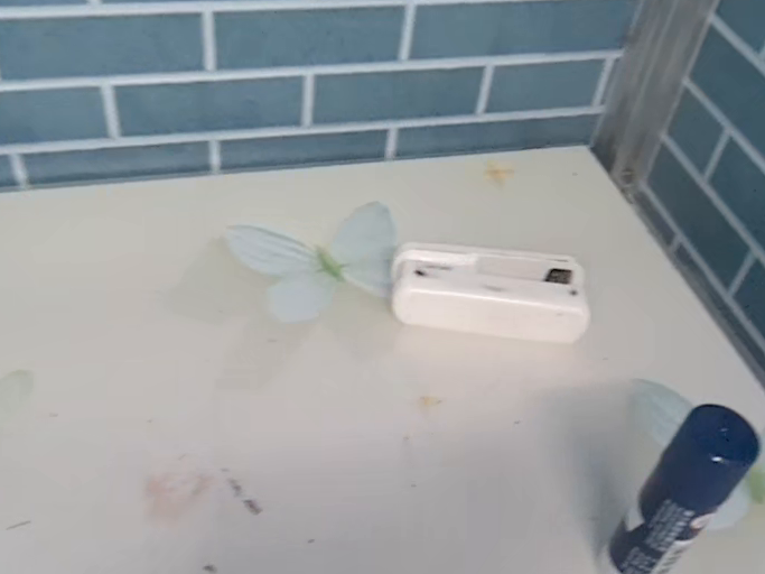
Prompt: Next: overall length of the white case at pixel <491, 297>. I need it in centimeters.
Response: 10.5

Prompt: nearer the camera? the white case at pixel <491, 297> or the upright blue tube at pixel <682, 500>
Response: upright blue tube

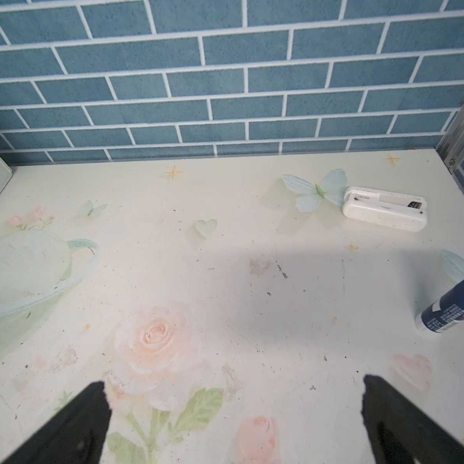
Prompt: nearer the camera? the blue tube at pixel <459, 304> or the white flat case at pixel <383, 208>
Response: blue tube

